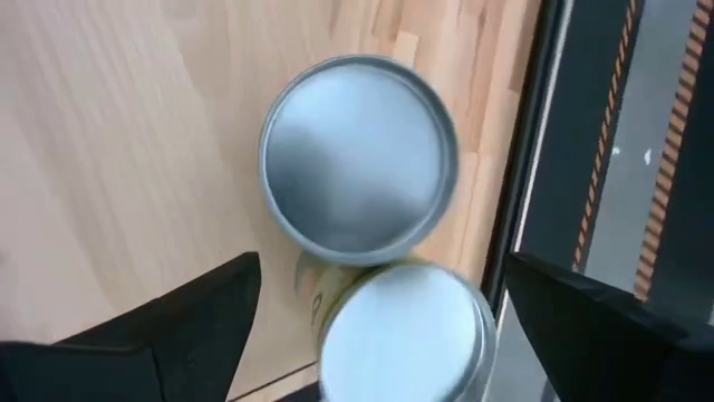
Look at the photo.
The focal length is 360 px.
Input: how far is the grey-topped can at 358,169 away from the gripper tips
Roughly is fine.
Output: Approx. 3 cm
